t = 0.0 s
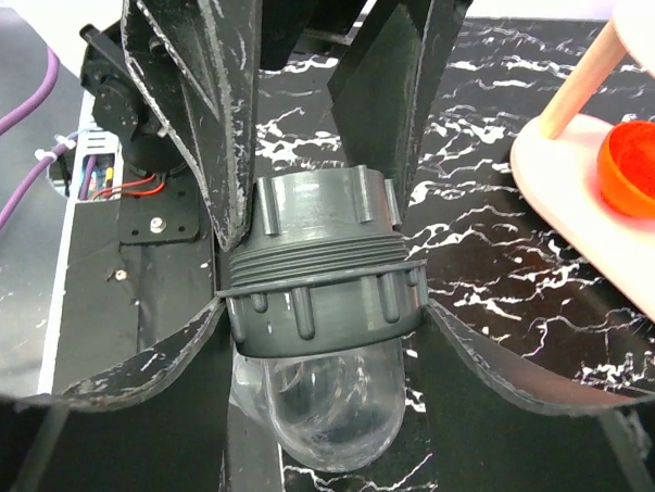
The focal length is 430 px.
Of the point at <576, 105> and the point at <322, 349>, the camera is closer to the point at <322, 349>.
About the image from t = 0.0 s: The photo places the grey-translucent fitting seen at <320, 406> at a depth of 120 millimetres.
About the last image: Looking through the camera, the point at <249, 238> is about 122 millimetres away.
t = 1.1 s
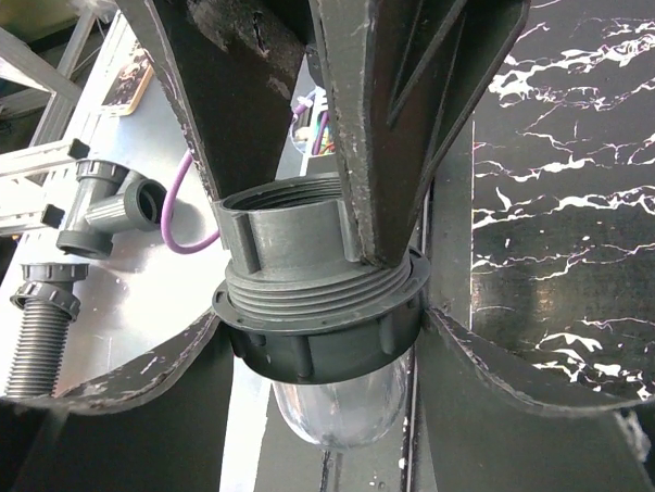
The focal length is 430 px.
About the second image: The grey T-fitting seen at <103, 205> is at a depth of 477 millimetres.
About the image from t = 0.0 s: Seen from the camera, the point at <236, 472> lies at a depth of 310 millimetres.
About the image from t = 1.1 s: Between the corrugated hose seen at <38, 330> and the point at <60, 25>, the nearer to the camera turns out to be the corrugated hose seen at <38, 330>.
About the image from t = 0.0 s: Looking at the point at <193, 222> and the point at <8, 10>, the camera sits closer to the point at <193, 222>.
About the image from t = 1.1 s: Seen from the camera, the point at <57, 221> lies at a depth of 579 millimetres.
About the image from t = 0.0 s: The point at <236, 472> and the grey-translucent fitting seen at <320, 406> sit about 234 millimetres from each other.
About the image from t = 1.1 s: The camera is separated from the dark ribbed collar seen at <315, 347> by 113 millimetres.
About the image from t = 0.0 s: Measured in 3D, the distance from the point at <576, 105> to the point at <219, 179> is 449 millimetres.
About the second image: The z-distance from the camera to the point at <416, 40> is 94 millimetres.
